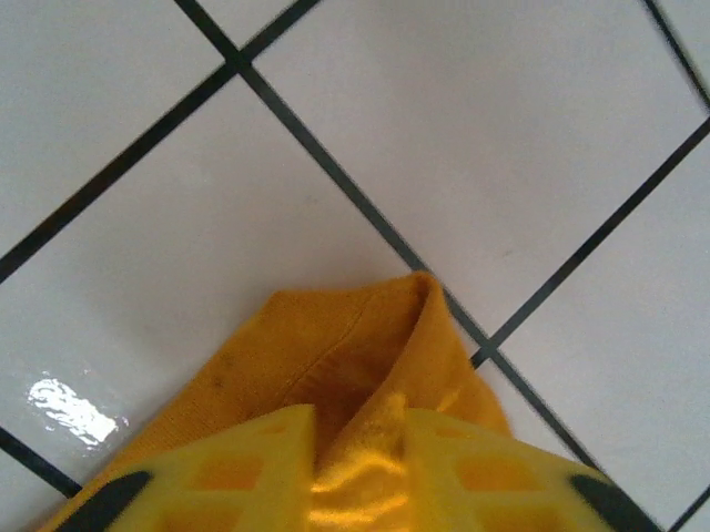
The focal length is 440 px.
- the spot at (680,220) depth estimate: 13 cm.
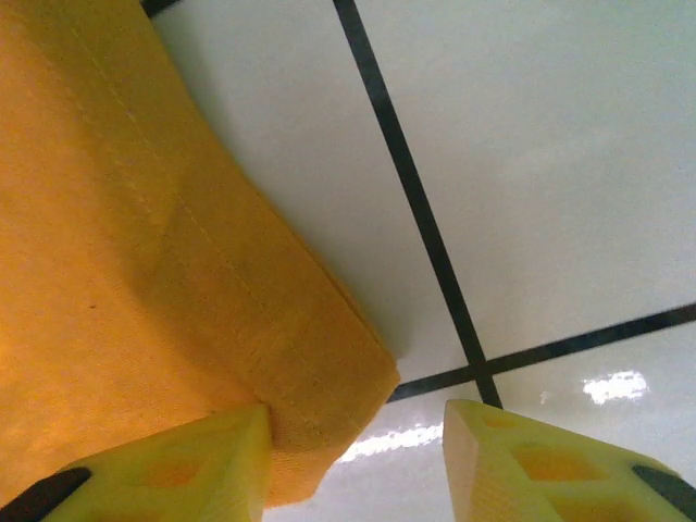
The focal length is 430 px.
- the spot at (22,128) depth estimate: 9 cm.
